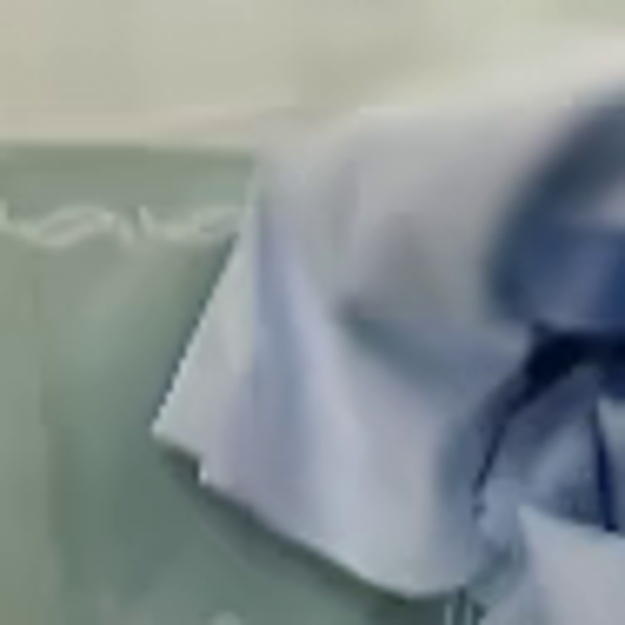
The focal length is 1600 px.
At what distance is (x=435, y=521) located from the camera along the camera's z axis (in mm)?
374

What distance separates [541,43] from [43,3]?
135mm

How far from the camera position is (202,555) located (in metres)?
0.35

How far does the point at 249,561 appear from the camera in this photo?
0.35m

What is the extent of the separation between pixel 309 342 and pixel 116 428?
5.2 cm

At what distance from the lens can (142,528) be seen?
1.121 feet

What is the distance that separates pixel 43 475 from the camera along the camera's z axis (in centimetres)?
33.4

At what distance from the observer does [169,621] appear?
0.34 m

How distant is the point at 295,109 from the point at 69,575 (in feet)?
0.41

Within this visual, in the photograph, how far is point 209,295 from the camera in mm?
361

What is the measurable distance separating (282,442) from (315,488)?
0.01 meters

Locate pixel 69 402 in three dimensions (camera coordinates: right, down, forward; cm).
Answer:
(-5.2, 1.9, 34.0)

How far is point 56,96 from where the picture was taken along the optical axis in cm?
35.4

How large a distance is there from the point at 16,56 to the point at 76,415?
3.12 inches

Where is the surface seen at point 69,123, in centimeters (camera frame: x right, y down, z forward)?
(-5.3, -4.1, 35.4)

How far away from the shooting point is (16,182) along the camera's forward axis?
345 mm

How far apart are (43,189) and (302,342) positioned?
6.8 centimetres

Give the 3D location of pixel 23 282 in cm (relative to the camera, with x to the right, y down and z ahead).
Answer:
(-6.1, -0.6, 34.1)
